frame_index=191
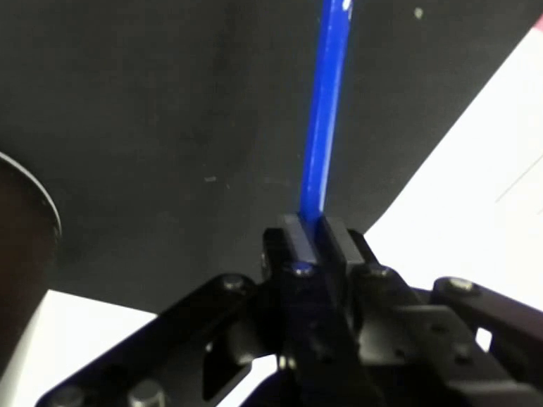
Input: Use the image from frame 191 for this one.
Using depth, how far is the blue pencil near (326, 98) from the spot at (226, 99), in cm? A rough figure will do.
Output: 4 cm.
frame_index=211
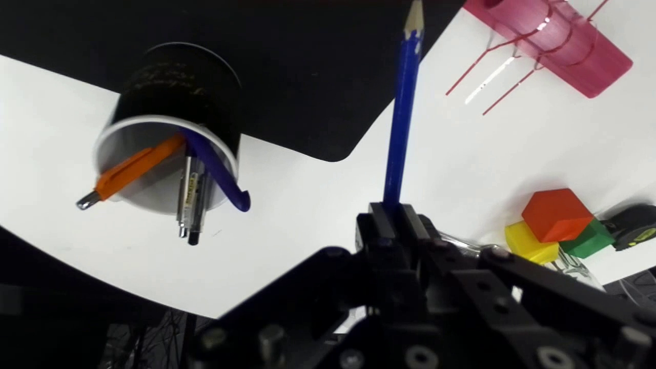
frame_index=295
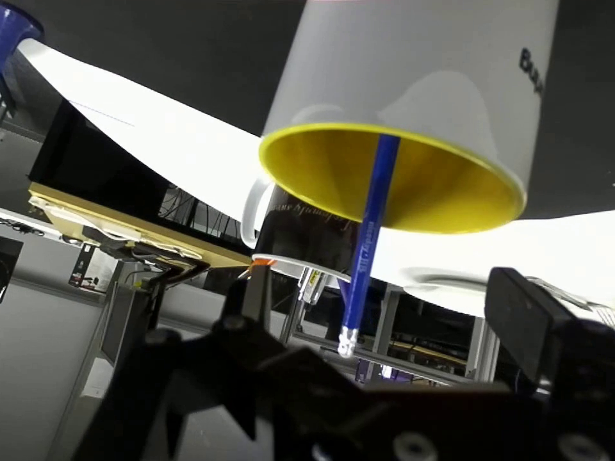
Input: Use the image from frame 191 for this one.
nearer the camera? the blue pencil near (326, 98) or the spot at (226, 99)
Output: The blue pencil near (326, 98).
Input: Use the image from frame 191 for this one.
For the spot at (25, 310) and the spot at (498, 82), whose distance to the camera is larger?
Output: The spot at (498, 82).
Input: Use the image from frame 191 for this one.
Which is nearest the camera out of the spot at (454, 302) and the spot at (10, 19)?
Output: The spot at (454, 302).
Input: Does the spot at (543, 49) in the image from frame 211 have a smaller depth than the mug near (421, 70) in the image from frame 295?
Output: Nope.
